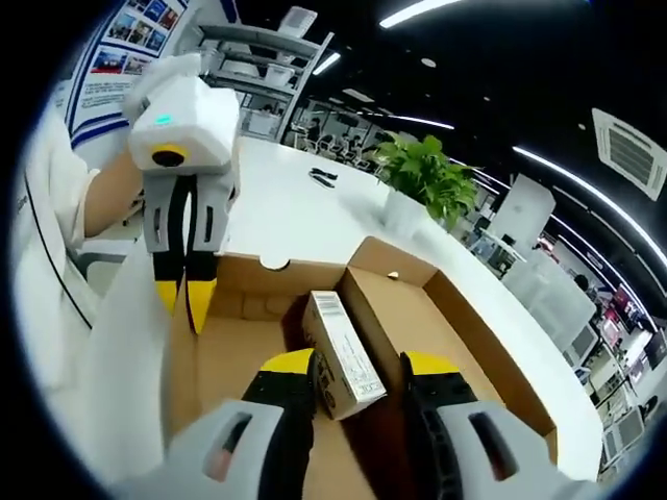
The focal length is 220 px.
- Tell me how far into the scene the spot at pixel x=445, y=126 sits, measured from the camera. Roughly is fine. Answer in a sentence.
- In this image, the depth of the spot at pixel x=445, y=126 is roughly 4.2 m.
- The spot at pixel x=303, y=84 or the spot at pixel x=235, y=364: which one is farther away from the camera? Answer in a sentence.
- Comparing the spot at pixel x=303, y=84 with the spot at pixel x=235, y=364, the object at greater depth is the spot at pixel x=303, y=84.
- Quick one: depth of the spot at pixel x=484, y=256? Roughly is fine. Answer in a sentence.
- The depth at the spot at pixel x=484, y=256 is 3.5 m.
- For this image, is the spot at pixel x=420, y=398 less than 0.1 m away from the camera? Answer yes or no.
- yes
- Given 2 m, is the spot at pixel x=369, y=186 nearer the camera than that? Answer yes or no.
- yes
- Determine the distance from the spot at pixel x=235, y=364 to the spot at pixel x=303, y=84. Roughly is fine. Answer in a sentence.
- Measured point to point, the spot at pixel x=235, y=364 and the spot at pixel x=303, y=84 are 2.3 m apart.
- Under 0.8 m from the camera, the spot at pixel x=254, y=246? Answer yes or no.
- yes
